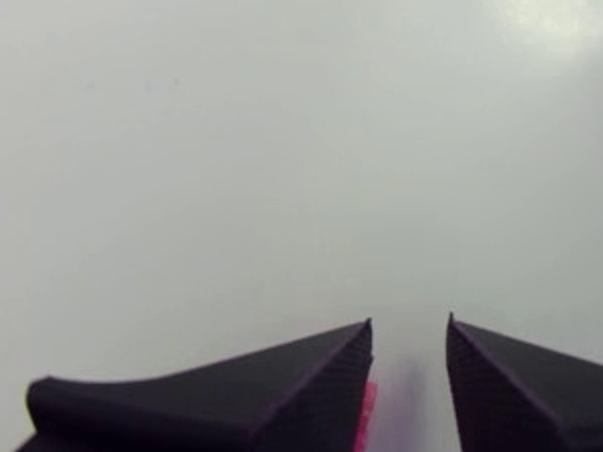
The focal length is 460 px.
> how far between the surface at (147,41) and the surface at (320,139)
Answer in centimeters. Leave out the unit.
8.4
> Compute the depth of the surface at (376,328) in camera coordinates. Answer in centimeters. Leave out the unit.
13.3
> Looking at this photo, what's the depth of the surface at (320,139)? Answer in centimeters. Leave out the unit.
14.2
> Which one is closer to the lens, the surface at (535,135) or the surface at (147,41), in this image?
surface at (535,135)
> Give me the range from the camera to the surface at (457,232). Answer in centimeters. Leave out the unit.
12.9
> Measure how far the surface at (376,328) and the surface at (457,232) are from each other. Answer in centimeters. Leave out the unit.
3.8
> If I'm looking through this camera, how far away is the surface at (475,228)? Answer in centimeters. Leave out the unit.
12.8
